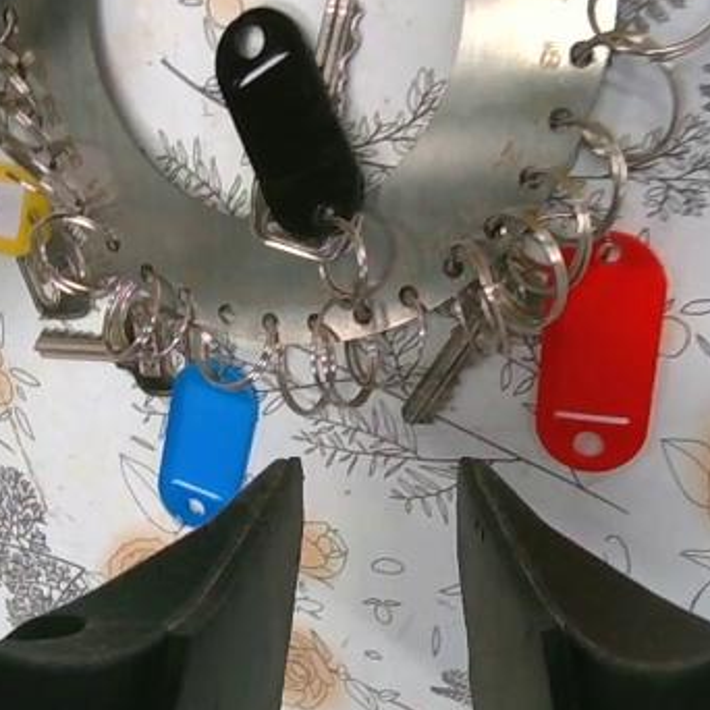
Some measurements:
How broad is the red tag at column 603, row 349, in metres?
about 0.022 m
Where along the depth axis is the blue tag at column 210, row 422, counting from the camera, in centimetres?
about 20.1 cm
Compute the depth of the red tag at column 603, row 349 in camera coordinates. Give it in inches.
about 6.1 in
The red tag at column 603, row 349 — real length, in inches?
about 1.9 in
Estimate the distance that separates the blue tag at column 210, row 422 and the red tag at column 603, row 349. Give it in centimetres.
about 9.7 cm
